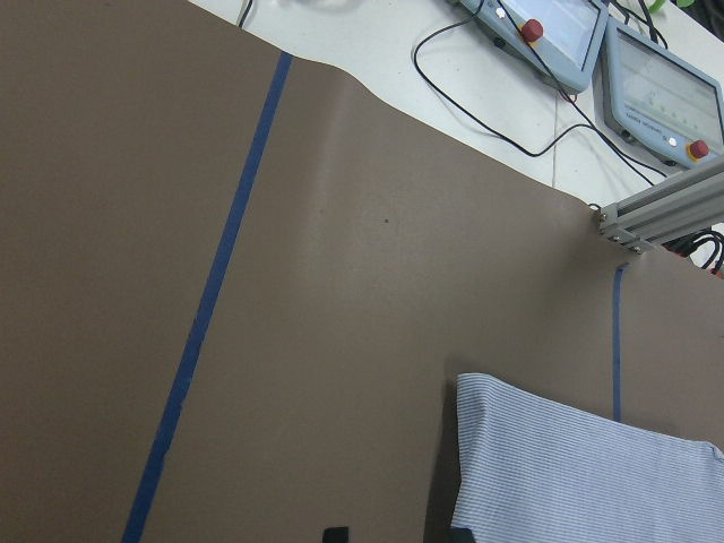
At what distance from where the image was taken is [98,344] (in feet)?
1.049

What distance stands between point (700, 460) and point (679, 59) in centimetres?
72.7

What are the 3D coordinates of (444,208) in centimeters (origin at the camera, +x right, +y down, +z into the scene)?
(7.4, -6.0, 47.9)

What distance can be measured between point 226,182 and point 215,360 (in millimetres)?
131

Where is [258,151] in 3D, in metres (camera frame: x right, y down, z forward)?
(-0.081, -0.096, 0.409)

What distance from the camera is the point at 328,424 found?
371mm

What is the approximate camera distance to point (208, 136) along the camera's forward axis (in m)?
0.393

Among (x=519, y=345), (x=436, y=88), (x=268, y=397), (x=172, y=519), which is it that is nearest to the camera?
(x=172, y=519)

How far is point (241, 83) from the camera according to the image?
420 millimetres

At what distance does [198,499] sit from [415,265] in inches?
9.47

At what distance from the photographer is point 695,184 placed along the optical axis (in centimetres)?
47.9

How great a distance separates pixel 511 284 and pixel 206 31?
1.117 feet

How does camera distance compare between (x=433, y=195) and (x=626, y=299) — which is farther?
(x=626, y=299)

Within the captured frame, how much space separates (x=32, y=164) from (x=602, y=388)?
50.5 centimetres

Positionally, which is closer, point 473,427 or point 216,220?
point 216,220

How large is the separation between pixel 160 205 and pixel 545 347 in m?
0.353

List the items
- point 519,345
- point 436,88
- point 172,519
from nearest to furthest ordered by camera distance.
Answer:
point 172,519, point 519,345, point 436,88

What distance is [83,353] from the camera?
314mm

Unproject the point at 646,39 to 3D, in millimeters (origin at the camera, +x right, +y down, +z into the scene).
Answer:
(486, -404, 897)

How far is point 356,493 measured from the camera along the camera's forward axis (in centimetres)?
36.6

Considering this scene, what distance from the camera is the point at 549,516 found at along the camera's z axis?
429 mm

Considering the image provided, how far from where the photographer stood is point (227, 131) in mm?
402

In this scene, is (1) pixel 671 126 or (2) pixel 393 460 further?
(1) pixel 671 126
